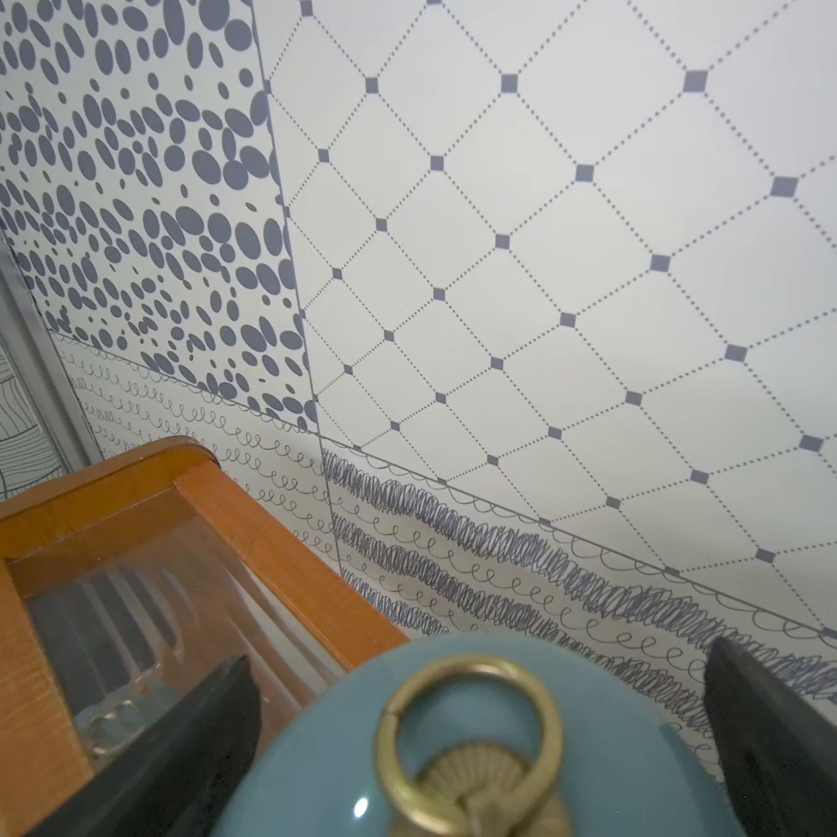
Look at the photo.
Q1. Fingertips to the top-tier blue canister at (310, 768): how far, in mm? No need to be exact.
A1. Approximately 39 mm.

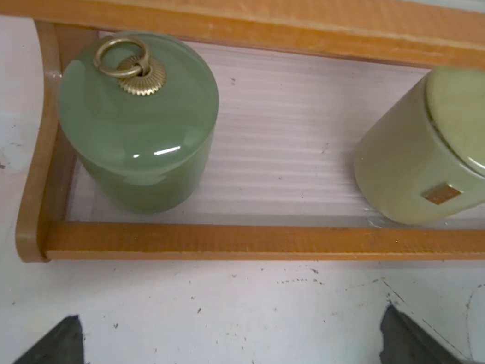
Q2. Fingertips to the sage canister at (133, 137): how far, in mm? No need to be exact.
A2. Approximately 84 mm.

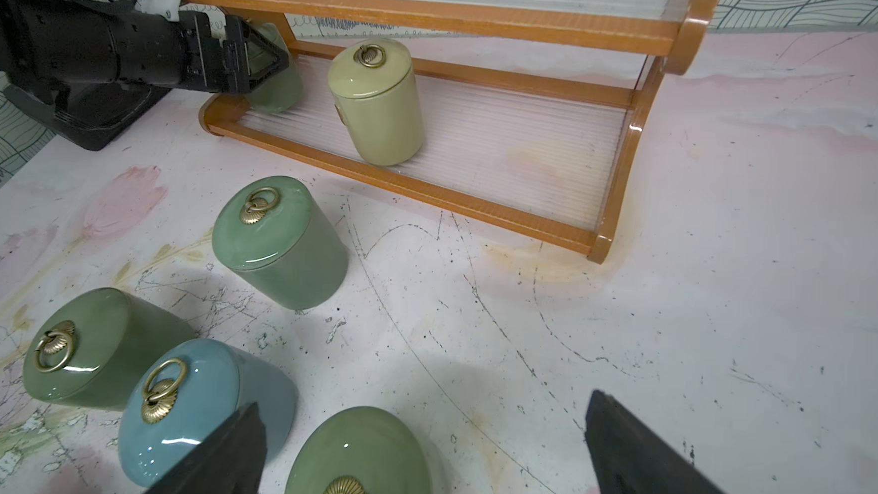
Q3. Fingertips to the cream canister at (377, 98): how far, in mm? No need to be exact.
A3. Approximately 250 mm.

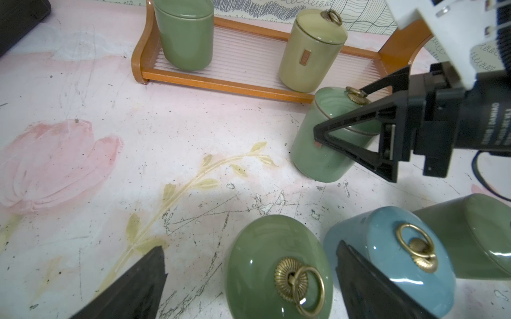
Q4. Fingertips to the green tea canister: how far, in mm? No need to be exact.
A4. Approximately 252 mm.

